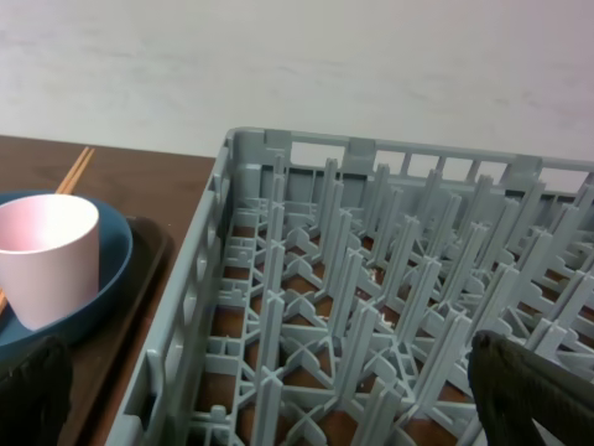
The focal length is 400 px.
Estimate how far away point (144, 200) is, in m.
0.486
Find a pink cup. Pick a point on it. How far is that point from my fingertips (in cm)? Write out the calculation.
Where the fingertips would meet: at (260, 369), depth ≈ 9.5 cm
Pink cup: at (37, 234), depth ≈ 30.4 cm
Ahead = object depth - fingertip depth = 30.4 - 9.5 = 20.9 cm
Right of the fingertips ≈ -17.0 cm
Down from the fingertips ≈ -2.5 cm
Distance = √(ahead² + right² + down²) = √(20.9² + (-17.0)² + (-2.5)²) = 27.1 cm
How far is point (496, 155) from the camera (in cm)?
40.6
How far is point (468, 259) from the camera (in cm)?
33.4
